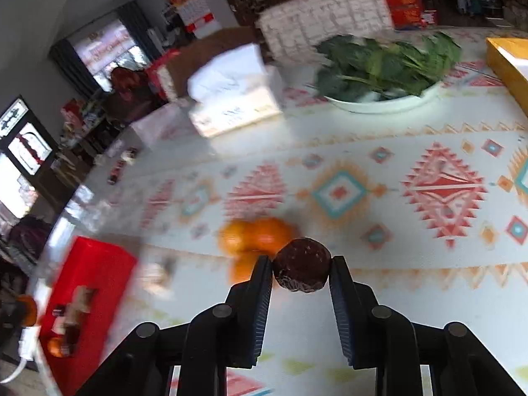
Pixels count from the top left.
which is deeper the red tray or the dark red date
the red tray

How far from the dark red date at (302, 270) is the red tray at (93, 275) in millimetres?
377 millimetres

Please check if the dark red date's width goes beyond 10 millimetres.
yes

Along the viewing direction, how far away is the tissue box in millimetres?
339 millimetres

